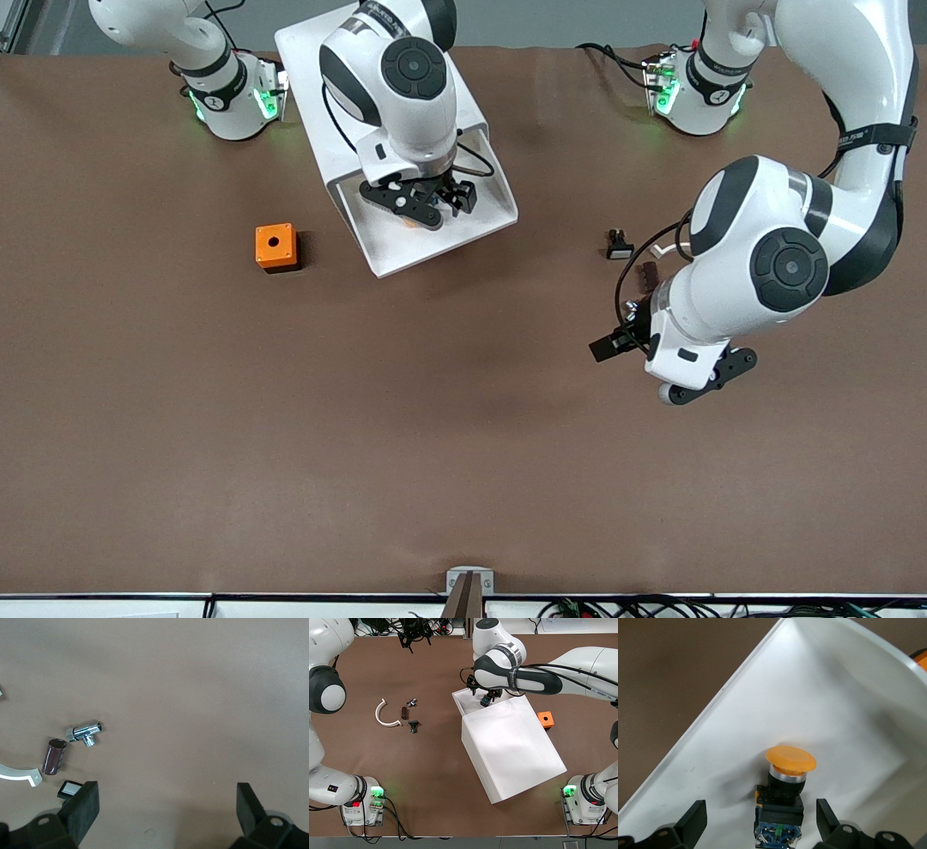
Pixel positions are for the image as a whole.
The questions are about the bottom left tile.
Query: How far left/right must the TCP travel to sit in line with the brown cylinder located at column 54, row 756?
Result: That's 8.5 in left.
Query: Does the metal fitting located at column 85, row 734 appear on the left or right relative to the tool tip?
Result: Left, that's it.
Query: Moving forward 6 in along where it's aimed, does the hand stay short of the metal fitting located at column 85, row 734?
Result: yes
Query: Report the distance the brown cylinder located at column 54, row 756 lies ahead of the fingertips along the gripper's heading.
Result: That'd be 9.6 in.
